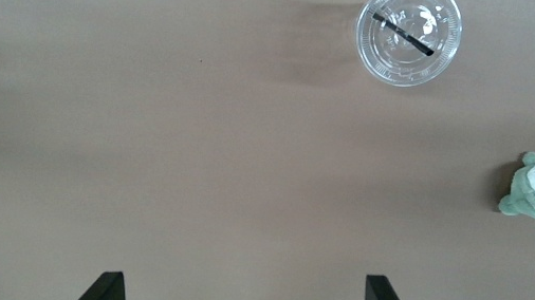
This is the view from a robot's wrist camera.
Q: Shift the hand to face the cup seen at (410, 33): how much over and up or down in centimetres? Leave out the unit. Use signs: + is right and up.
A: +13.9, +13.0
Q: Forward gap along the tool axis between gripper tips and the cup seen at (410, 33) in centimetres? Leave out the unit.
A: 23.6
